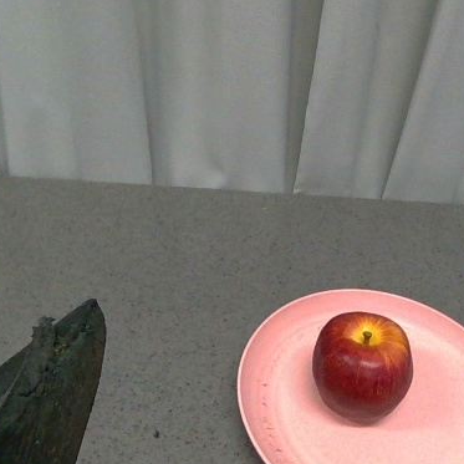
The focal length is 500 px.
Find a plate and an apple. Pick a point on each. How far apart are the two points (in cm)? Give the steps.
Plate: pixel (450, 450), depth ≈ 37.8 cm
Apple: pixel (362, 361), depth ≈ 35.7 cm
Gap across the image ≈ 10.4 cm
Depth gap = 37.8 - 35.7 = 2.1 cm
Distance = √(gap across the image² + depth gap²) = √(10.4² + 2.1²) = 10.6 cm
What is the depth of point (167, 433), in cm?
38.5
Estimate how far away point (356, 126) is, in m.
0.65
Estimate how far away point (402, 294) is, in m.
0.54
